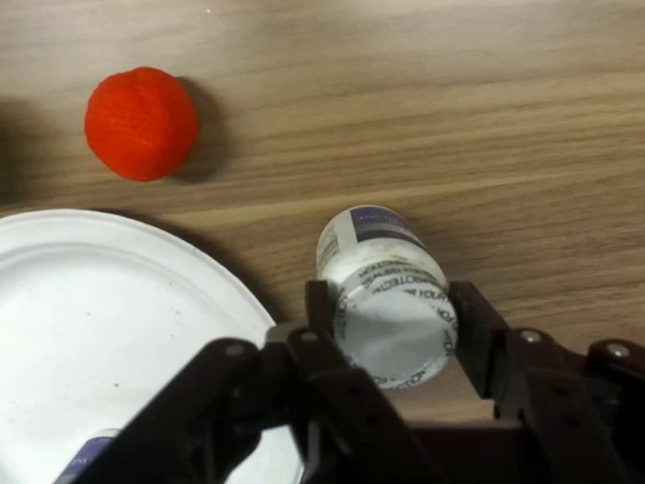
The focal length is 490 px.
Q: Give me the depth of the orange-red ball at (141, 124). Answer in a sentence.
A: Its depth is about 18.1cm.
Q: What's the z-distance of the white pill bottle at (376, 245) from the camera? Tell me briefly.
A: Roughly 17.2cm.
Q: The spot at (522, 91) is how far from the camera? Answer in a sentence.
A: I'd say 21.3cm.
